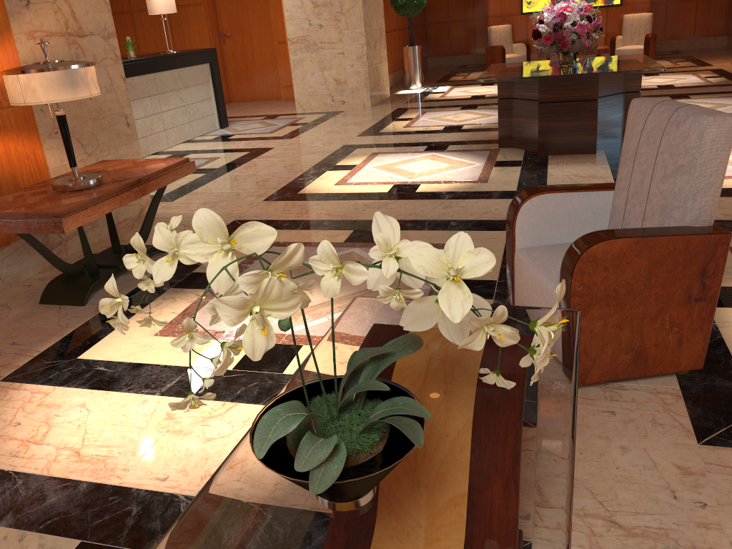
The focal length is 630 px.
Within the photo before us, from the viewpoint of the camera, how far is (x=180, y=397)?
2554mm

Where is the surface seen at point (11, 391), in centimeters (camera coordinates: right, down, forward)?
(-152, 61, 272)

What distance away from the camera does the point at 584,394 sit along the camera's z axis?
2328 mm

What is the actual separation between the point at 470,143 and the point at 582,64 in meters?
1.35

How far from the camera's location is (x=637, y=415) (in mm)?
2182

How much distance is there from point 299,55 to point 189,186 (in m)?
4.97

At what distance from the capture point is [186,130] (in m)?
8.62

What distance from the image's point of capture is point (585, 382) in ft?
7.58

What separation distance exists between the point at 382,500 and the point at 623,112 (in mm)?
5663

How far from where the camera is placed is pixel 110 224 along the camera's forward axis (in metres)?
4.14

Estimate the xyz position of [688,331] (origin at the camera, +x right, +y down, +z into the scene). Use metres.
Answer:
(1.16, 0.30, 2.28)

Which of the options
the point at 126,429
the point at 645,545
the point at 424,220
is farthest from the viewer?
the point at 424,220

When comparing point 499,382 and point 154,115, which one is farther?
point 154,115

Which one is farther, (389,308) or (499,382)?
(389,308)

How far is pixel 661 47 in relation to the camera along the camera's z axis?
15.0 m

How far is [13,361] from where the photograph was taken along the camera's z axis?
298 cm

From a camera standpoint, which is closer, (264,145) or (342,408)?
(342,408)

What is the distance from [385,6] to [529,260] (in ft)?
35.4

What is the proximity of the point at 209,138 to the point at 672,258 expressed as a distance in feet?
24.5

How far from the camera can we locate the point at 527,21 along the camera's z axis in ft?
44.3

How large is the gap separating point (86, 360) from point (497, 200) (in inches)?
120

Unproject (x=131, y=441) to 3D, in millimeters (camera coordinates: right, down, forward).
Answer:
(-853, 698, 2301)

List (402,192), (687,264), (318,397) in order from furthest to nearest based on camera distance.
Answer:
(402,192) → (687,264) → (318,397)
